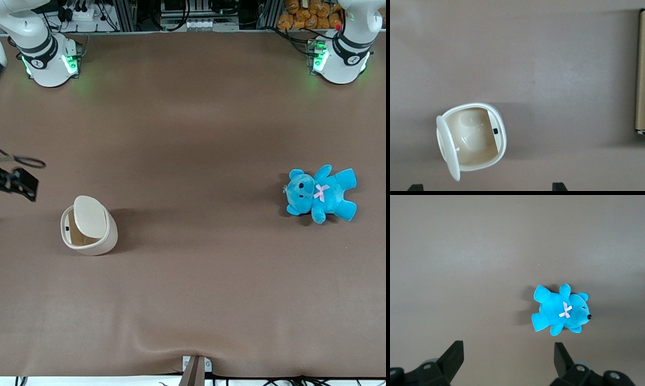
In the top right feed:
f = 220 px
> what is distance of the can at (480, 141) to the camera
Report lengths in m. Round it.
Approximately 0.52 metres.
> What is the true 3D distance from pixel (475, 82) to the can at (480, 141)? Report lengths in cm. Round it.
They're about 15 centimetres apart.
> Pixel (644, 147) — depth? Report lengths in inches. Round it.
That's 22 inches.
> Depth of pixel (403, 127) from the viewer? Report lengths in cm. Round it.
Estimated at 54 centimetres.
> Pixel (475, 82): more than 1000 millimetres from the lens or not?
no
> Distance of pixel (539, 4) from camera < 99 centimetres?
yes
